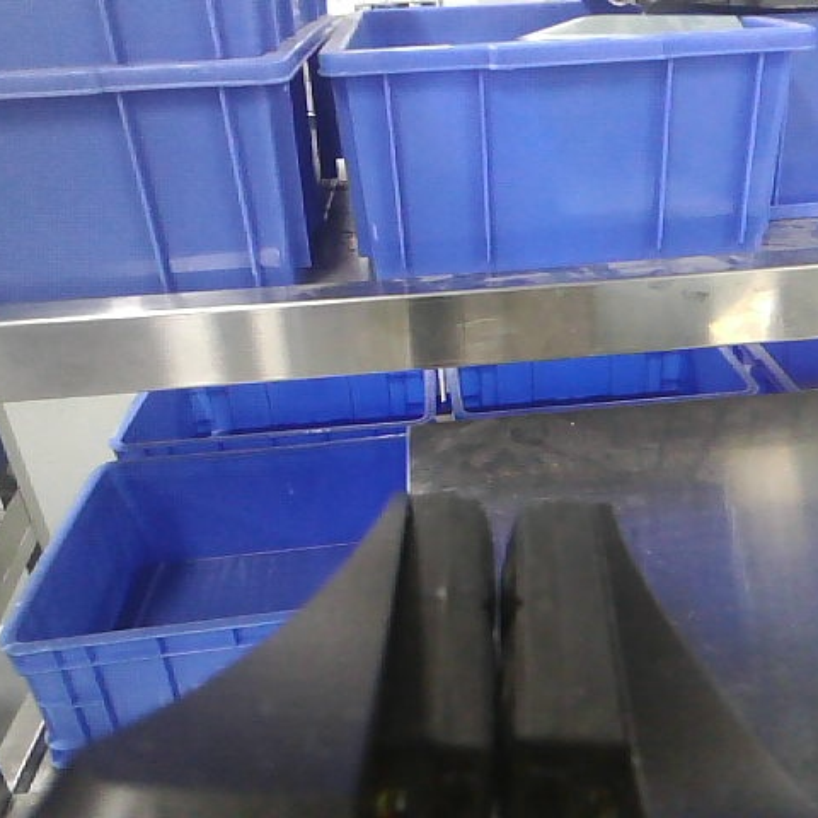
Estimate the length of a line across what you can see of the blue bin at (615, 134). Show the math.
True size: about 32.1 cm
Endpoints: (342, 145), (778, 128)
Size in the image = sqrt((778 - 342)^2 + (145 - 128)^2) = 436 px
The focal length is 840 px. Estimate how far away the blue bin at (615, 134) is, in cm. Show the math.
Depth = focal length * true size / size in the image = 840 * 32.1 / 436 = 61.8 cm
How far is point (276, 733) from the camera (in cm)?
6.3
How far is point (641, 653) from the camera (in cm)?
8.2
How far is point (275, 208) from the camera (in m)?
0.601
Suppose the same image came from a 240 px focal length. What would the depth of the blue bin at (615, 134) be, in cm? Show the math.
Depth = focal length * true size / size in the image = 240 * 32.1 / 436 = 17.7 cm
